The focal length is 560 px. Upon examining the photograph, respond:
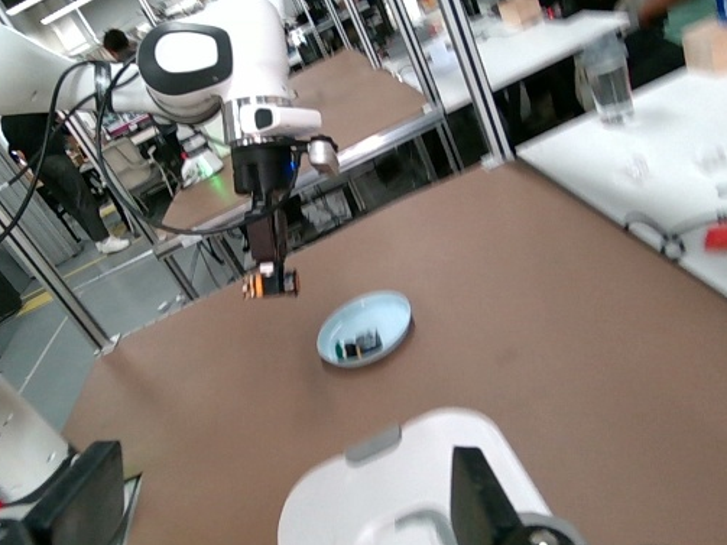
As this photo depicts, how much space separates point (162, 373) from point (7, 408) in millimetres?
465

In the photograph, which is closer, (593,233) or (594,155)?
(593,233)

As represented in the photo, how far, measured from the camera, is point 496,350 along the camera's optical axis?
85.2 cm

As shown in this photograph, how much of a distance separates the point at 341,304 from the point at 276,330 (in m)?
0.147

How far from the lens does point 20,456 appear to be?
2.455 ft

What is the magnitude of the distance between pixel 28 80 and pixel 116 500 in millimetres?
592

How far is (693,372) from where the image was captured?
27.02 inches

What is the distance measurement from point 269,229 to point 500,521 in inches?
22.21

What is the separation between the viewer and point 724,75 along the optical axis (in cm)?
130.8

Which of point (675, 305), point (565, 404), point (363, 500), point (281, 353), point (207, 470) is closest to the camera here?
point (363, 500)

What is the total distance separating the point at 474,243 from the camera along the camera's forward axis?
3.716ft

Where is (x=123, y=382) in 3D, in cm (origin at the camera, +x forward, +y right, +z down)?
(125.4, -55.0, 25.2)

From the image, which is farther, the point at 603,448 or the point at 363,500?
the point at 603,448

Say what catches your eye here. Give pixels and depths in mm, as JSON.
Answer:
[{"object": "switch", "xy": [272, 285], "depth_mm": 680}, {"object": "box", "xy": [385, 526], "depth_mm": 481}]

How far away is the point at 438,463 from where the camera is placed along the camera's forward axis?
0.509m

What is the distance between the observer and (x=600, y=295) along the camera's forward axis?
33.77 inches

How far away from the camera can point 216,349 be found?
1.204 meters

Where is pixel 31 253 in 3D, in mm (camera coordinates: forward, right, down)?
(1418, -879, -49)
